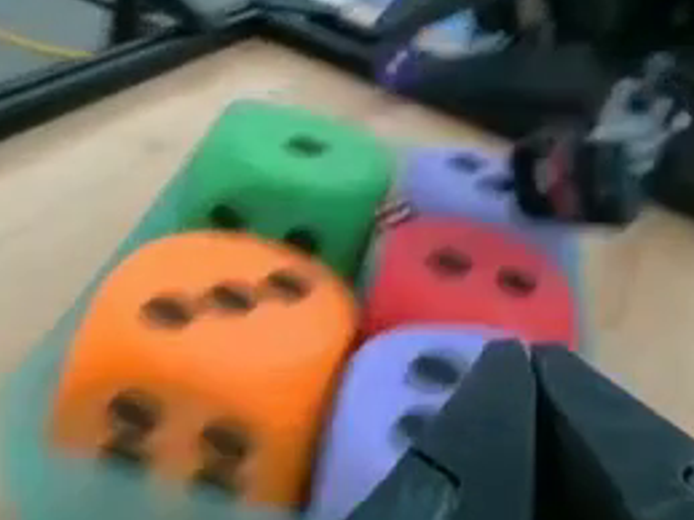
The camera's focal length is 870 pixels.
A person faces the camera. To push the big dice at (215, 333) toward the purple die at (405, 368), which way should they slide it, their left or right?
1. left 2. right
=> 1
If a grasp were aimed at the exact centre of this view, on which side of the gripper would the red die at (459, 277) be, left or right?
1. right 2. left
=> 1
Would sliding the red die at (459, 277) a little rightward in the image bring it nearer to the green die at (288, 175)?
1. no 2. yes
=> 1
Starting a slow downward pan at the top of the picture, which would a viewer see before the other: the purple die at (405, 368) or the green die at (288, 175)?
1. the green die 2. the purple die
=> 1
